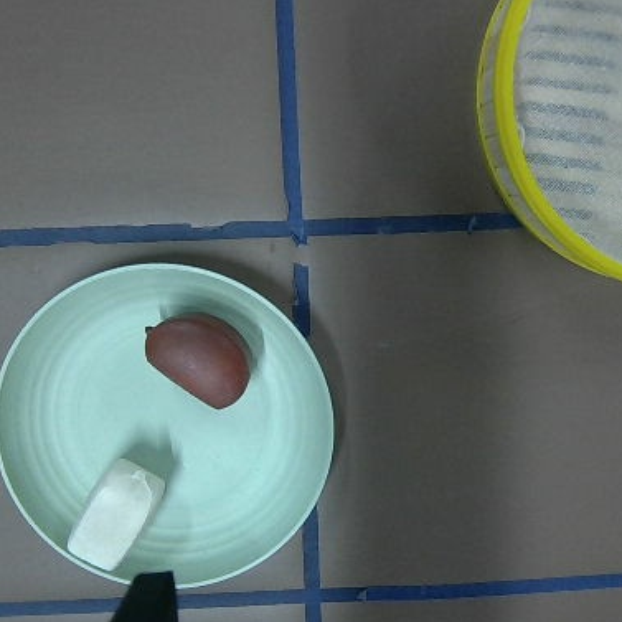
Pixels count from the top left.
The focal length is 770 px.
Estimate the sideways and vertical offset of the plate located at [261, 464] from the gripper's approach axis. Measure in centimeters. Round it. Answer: 7 to the left, then 7 down
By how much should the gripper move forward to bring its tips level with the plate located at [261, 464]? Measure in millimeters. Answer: 315
